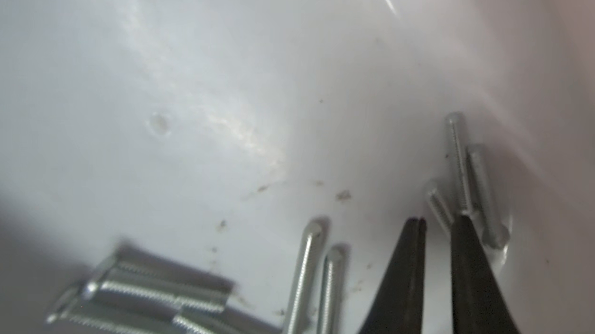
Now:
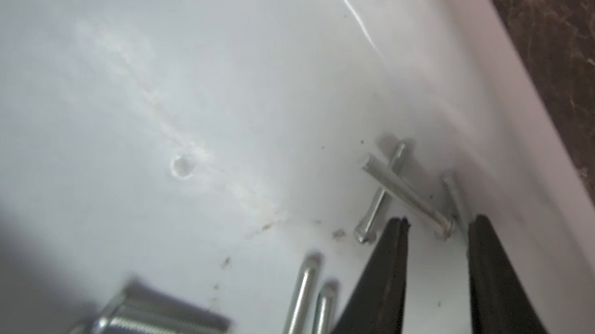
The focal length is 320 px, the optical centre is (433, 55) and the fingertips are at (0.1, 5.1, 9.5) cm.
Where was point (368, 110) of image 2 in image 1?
[369, 57]
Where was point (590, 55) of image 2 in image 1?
out of view
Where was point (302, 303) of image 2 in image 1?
[308, 269]
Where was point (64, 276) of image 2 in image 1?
[49, 239]
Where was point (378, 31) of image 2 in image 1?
out of view
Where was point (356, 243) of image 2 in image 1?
[363, 205]
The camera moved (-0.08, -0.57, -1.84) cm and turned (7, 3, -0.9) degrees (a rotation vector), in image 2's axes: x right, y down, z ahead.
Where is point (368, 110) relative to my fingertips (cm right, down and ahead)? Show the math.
Match in image 1: (369, 57)
Lens distortion: small
With the camera's turn undone = (369, 57) rotated by (-7, -3, 0.9) degrees = (350, 95)
Parallax in x = 350 - 368 = -18 px
Pixels from centre = 350 - 433 = -83 px
Depth = (focal length * move right - pixels from centre * move ahead) / parallax = (320 * (-0.08) - (-83) * (-1.84)) / (-18) = (-25.6 - 152.72) / (-18) = -178.32 / (-18) = 9.9 cm
Right of the camera = (x - centre x) * depth / focal length = (368 - 433) * 9.9 / 320 = -2.0 cm
Down from the camera = (y - centre y) * depth / focal length = (110 - 55) * 9.9 / 320 = 1.7 cm
From the fingertips = (right, down, depth) - fingertips = (-2.0, 1.7, 9.9) - (0.1, 5.1, 9.5) = (-2.1, -3.4, 0.4) cm
Would the fingertips close on that exact spot? no
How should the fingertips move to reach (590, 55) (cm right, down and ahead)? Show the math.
Match in image 1: out of view, so can't triangulate
Depth by eye ≈ 12.7 cm
Right of the camera = (x - centre x) * depth / focal length = (590 - 433) * 12.7 / 320 = 6.2 cm
Down from the camera = (y - centre y) * depth / focal length = (55 - 55) * 12.7 / 320 = 0.0 cm
From the fingertips = (right, down, depth) - fingertips = (6.2, 0.0, 12.7) - (0.1, 5.1, 9.5) = (6.1, -5.1, 3.2) cm
Would the fingertips close on that exact spot? no
